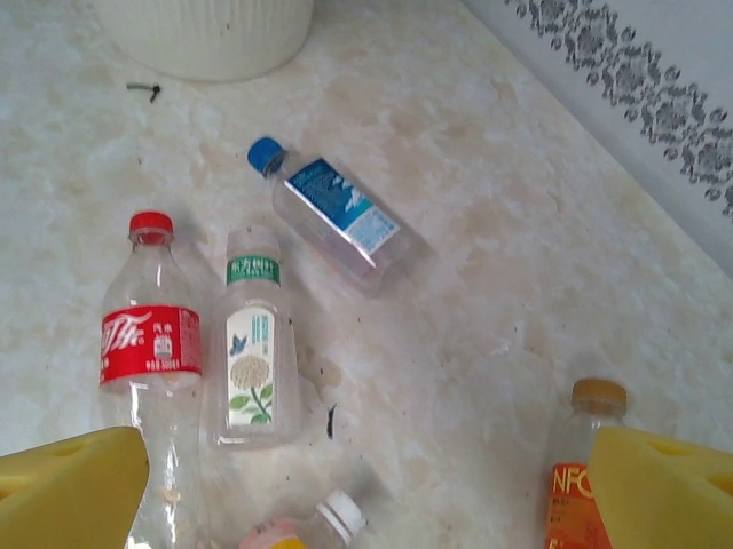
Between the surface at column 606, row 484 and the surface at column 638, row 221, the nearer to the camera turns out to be the surface at column 606, row 484.
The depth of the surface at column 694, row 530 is 0.07 metres.
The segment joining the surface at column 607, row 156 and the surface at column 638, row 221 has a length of 0.09 metres.
